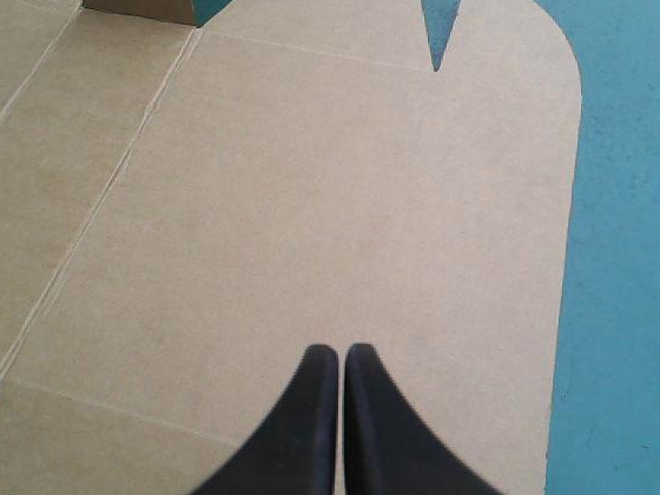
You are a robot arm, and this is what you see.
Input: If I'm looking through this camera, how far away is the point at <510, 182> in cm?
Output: 37.0 centimetres
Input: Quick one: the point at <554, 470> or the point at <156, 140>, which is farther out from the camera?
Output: the point at <156, 140>
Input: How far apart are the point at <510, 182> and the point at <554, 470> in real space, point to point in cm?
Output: 17.1 centimetres
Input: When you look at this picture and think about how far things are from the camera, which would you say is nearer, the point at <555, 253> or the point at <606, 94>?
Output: the point at <555, 253>
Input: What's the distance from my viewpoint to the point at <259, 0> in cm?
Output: 44.8 centimetres
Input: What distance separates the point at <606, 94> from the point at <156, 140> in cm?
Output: 30.9 centimetres
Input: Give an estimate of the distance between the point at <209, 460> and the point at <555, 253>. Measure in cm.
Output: 22.4 centimetres
